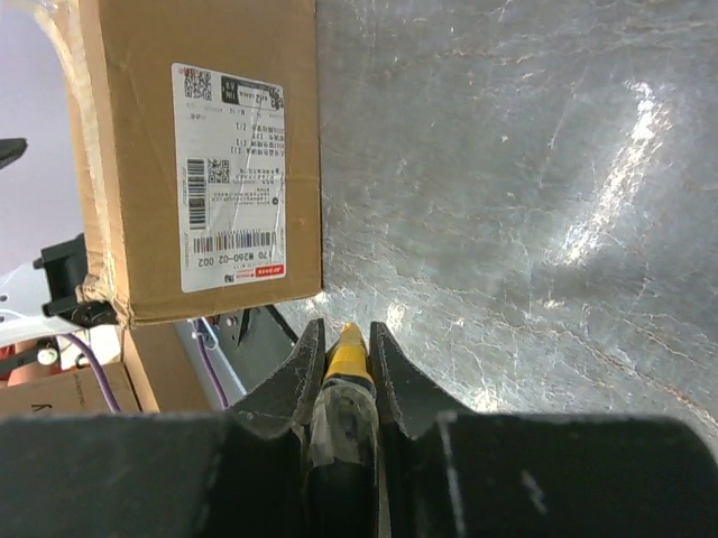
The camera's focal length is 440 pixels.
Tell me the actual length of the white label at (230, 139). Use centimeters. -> 12.8 cm
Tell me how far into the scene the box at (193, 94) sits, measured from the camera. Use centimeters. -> 24.7 cm
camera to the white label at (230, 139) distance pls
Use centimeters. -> 26.7 cm
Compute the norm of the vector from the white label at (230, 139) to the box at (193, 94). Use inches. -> 1.3 in
